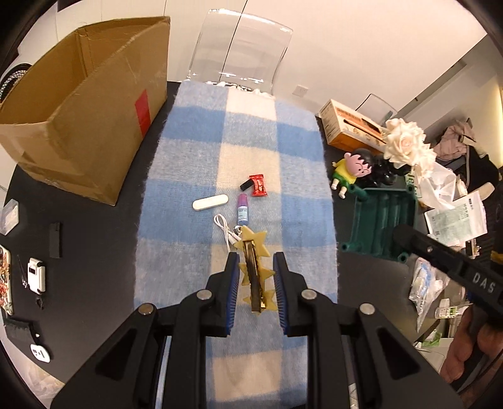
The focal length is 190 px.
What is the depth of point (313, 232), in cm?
37.8
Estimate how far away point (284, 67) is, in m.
0.980
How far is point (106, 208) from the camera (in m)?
0.262
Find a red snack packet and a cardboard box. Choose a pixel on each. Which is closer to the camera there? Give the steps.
Red snack packet: at (259, 189), depth ≈ 35.1 cm
Cardboard box: at (350, 131), depth ≈ 44.5 cm
Compare the depths: 35.1 < 44.5
Closer: red snack packet
